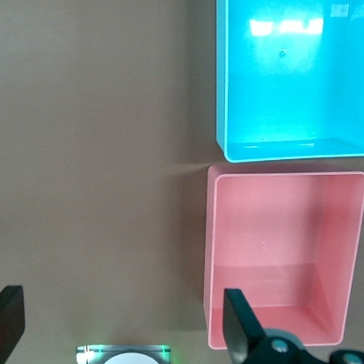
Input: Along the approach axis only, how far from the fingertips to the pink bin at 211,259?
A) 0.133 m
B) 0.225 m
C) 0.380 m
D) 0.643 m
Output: C
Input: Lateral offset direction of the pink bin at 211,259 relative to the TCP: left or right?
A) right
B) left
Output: A
